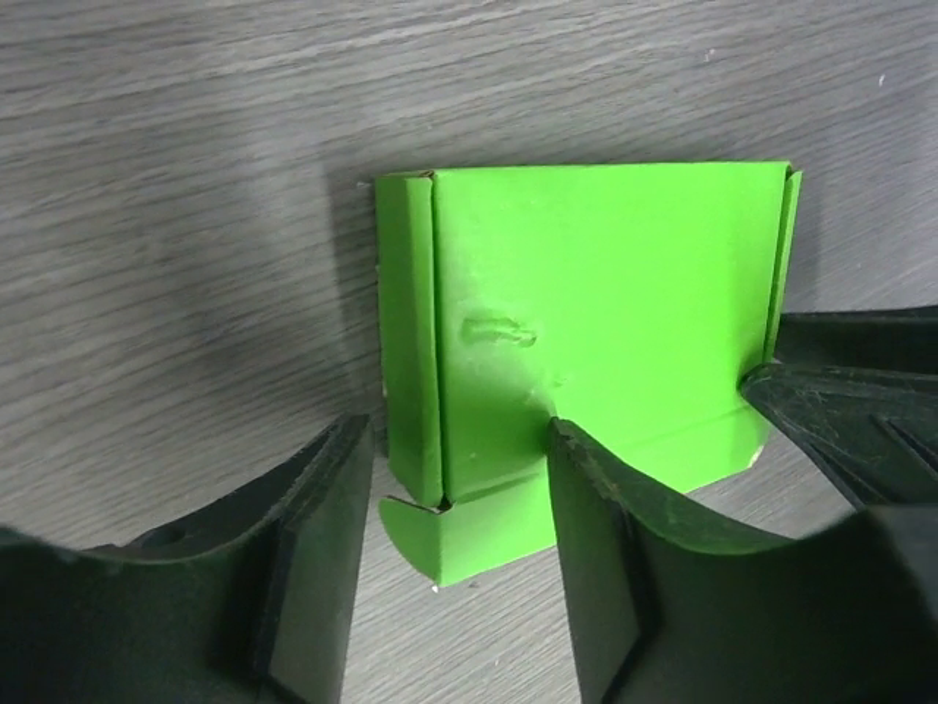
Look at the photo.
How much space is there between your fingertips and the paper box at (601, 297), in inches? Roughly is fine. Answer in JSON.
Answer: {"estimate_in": 2}
